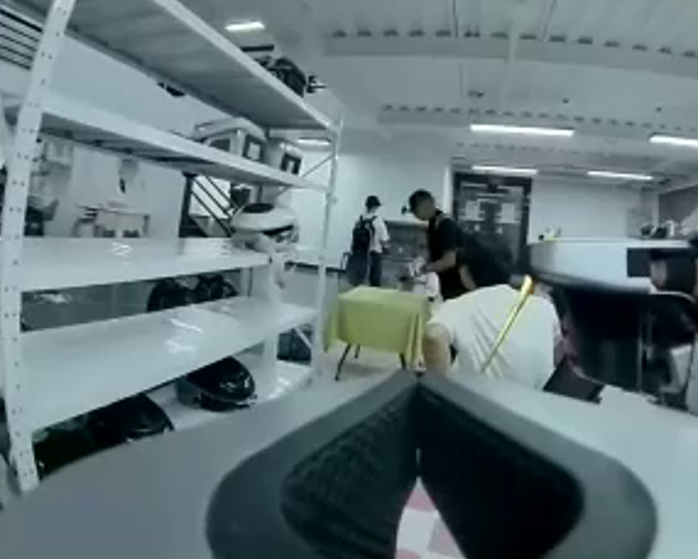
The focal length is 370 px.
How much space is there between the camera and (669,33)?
175.2 cm

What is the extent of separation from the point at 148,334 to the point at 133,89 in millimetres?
4901

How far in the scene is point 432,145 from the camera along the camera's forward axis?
534.7 centimetres

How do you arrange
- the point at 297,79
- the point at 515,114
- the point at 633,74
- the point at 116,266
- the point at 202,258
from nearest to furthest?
1. the point at 116,266
2. the point at 202,258
3. the point at 297,79
4. the point at 633,74
5. the point at 515,114

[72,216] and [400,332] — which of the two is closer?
[400,332]

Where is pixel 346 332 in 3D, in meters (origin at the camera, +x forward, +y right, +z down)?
(2.852, -0.021, 0.399)

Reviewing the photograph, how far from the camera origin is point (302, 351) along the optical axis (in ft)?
10.633

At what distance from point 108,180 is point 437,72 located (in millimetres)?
4357

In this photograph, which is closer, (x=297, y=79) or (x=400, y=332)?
(x=297, y=79)

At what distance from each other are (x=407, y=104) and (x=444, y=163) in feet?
4.038

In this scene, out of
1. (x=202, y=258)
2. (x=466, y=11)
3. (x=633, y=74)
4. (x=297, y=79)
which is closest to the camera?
(x=202, y=258)

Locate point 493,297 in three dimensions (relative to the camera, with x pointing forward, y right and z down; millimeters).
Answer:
(1308, 525, 80)

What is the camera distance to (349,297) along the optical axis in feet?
9.431

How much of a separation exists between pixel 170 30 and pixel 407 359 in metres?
2.419

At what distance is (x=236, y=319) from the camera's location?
2.130 metres

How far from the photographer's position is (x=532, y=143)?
4.476 metres

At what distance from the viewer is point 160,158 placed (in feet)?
5.625

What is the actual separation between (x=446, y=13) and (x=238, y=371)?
112.68 inches

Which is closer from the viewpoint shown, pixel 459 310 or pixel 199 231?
pixel 459 310

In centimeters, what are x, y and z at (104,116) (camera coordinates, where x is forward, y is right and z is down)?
(86.2, -67.8, -40.3)

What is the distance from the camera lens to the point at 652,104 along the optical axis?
301.0 cm

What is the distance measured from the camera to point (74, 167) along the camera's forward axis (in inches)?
179.33

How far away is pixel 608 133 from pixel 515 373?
4.253m
